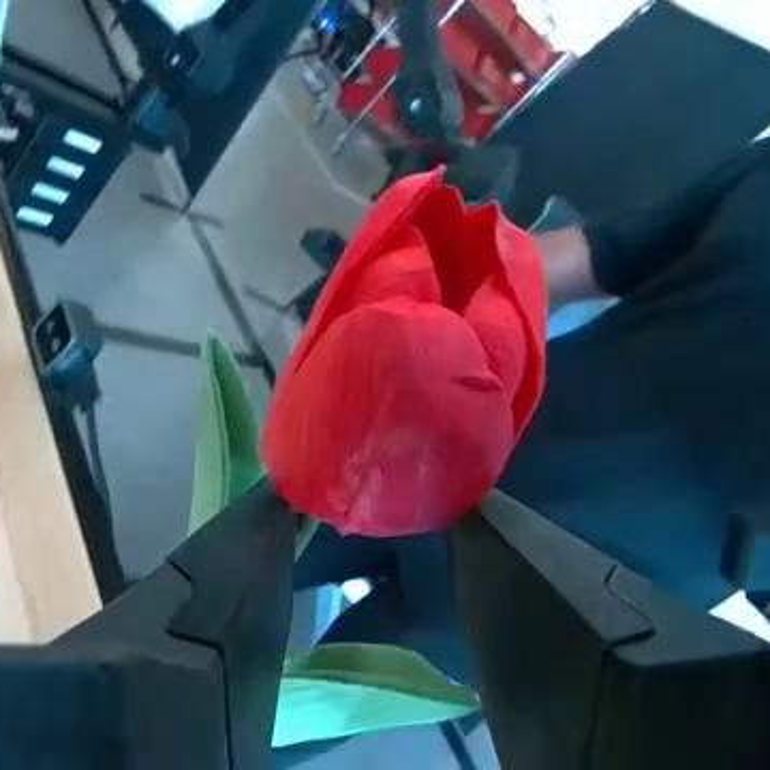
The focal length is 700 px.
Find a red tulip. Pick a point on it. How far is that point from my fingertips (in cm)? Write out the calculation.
Where the fingertips would meet: pixel (379, 512), depth ≈ 11.0 cm
Red tulip: pixel (407, 394), depth ≈ 8.8 cm
Ahead = object depth - fingertip depth = 8.8 - 11.0 = -2.2 cm
Right of the fingertips ≈ 0.2 cm
Down from the fingertips ≈ -1.9 cm
Distance = √(ahead² + right² + down²) = √((-2.2)² + 0.2² + (-1.9)²) = 2.9 cm
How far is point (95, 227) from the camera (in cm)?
237.8
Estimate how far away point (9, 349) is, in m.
0.532
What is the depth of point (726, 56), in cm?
198.0
